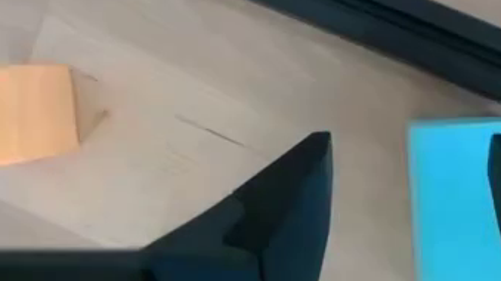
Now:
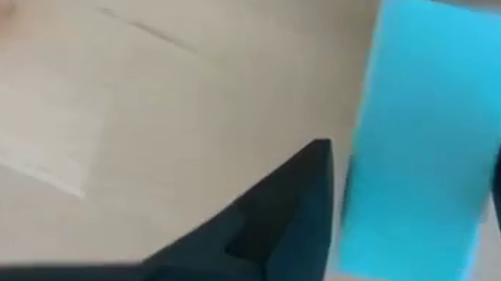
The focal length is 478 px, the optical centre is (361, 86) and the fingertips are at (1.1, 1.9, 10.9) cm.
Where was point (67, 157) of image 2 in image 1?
[139, 231]
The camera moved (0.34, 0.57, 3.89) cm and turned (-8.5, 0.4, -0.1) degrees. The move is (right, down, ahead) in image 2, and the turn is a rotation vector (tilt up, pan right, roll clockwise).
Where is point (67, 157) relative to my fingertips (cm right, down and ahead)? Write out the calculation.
Same point in image 1: (139, 231)
Lens distortion: small
Without the rotation = (139, 231) rotated by (8.5, -0.4, 0.1) degrees = (142, 156)
Shift in x = 142 - 67 = 75 px
Pixels from centre = 142 - 361 = -219 px
Depth = (focal length * move right - pixels from centre * move ahead) / shift = (478 * 0.34 - (-219) * 3.89) / 75 = (162.52 - (-851.91)) / 75 = 1014.43 / 75 = 13.5 cm
Right of the camera ~ -8.4 cm
Down from the camera ~ 2.1 cm
From the fingertips = (right, down, depth) - fingertips = (-8.4, 2.1, 13.5) - (1.1, 1.9, 10.9) = (-9.5, 0.2, 2.6) cm
Between the fingers? no
